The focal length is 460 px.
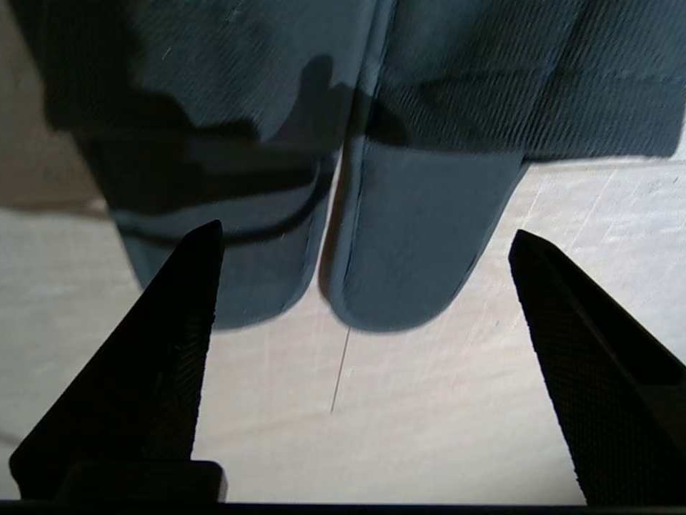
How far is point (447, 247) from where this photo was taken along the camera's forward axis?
0.738ft

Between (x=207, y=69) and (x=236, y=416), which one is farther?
(x=236, y=416)

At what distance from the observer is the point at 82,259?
0.566 ft

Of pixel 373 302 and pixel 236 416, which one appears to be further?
pixel 236 416

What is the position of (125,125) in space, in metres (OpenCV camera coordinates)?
(-0.066, -0.040, 0.139)

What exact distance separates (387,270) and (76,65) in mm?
151

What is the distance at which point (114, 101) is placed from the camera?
0.13 metres

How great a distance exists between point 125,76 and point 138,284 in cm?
9.1

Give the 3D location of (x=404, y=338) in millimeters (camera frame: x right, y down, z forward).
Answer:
(38, 50, 290)

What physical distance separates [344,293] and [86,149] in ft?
0.43

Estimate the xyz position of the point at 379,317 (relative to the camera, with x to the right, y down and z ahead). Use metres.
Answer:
(0.020, 0.033, 0.255)

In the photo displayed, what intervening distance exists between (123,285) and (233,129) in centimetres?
8.5

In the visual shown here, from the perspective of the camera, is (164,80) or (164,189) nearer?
(164,80)

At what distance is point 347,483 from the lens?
44.6 centimetres

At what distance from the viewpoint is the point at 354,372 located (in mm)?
300

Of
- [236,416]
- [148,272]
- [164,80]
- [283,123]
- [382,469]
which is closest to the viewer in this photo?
[164,80]

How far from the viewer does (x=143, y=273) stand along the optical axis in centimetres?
18.5

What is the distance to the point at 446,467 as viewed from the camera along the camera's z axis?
510 mm

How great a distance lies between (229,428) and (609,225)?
267mm

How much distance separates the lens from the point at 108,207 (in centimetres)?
16.1

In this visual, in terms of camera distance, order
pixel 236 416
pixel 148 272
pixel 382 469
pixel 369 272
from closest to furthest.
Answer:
pixel 148 272
pixel 369 272
pixel 236 416
pixel 382 469

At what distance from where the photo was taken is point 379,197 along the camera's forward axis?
191 millimetres

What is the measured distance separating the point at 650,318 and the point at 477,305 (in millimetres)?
209
